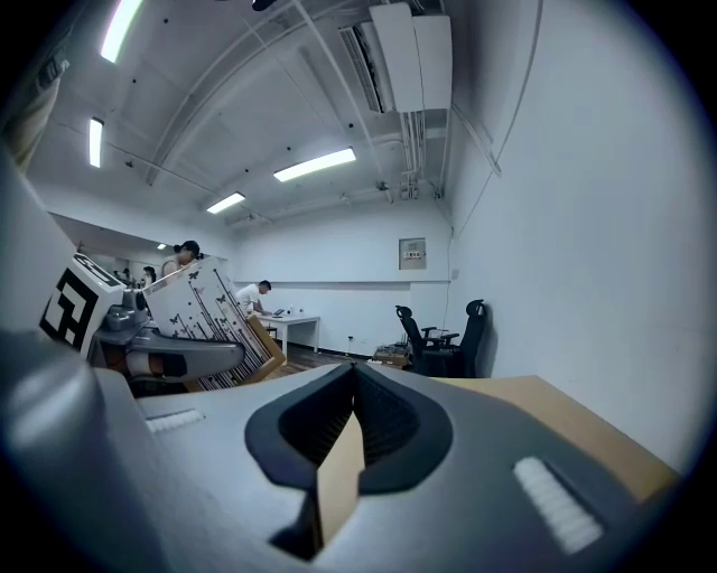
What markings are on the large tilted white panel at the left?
It has dark vertical stripes and butterfly shapes on it.
From where this photo was taken, how far away is the point at x=212, y=319?
0.5 feet
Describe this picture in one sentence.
A fisheye view past a gripper's jaws shows a white-walled room with people on the left, a desk, black office chairs and bright ceiling lights.
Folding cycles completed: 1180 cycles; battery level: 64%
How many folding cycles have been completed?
1180 folding cycles have been completed.
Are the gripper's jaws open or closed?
Closed or nearly closed, tips together
Report the depth value at the spot at x=450, y=190.
7.2 feet
Q: distance between the point at x=212, y=319 and the spot at x=380, y=213?
10.2 feet
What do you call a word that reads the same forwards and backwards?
A word that reads the same both ways is called a palindrome.
